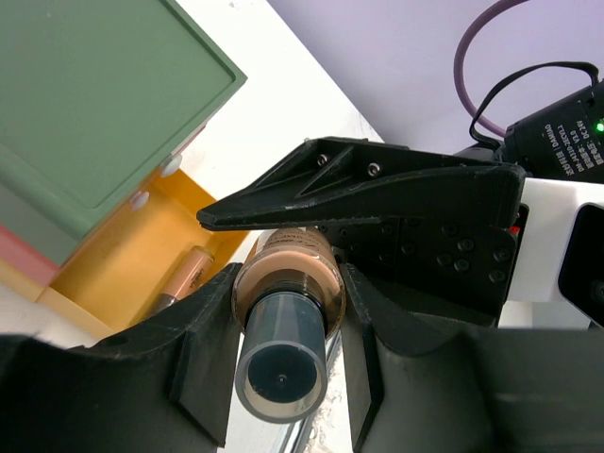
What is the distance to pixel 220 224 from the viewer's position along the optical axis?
0.471ft

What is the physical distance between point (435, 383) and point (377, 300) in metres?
0.055

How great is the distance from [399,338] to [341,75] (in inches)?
32.57

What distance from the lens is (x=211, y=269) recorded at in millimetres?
448

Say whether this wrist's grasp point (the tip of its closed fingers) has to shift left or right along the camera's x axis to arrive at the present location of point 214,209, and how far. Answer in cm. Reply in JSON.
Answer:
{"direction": "left", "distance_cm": 3.0}

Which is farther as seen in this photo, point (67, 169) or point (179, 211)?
point (179, 211)

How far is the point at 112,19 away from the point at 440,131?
729 mm

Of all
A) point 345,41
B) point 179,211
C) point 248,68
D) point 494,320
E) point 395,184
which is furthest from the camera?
point 345,41

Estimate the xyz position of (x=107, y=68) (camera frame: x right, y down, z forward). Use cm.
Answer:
(-11.9, -9.8, 21.9)

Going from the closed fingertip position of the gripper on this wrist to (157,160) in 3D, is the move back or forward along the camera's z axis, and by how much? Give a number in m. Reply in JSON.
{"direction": "forward", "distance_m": 0.073}

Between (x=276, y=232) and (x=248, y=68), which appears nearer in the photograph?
(x=276, y=232)

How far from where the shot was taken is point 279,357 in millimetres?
82

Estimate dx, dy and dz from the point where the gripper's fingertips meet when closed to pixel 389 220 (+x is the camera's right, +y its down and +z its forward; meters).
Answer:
(0.048, -0.022, 0.033)

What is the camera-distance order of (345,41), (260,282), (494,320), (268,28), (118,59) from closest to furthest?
1. (260,282)
2. (494,320)
3. (118,59)
4. (268,28)
5. (345,41)

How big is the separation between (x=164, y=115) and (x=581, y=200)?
229 millimetres

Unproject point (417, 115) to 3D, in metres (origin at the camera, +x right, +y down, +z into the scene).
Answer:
(0.250, -0.256, 0.812)

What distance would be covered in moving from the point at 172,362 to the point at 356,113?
79.9cm

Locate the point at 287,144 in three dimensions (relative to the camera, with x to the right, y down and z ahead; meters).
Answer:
(-0.029, -0.147, 0.626)

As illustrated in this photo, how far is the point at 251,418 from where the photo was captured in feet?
1.426

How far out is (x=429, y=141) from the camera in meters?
0.842

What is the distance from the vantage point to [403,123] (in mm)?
836

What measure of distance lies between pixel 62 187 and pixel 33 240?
0.049 metres

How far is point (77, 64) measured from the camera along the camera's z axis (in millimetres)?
209

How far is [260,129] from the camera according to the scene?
0.595 metres

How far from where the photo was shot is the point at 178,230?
1.480 ft

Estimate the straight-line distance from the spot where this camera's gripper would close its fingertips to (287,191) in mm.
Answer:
35

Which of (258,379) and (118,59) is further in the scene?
(118,59)
